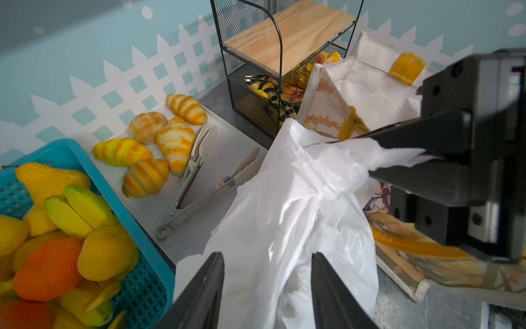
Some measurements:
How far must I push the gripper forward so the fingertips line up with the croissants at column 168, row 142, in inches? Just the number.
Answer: 12
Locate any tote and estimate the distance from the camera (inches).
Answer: column 370, row 91, 13 in
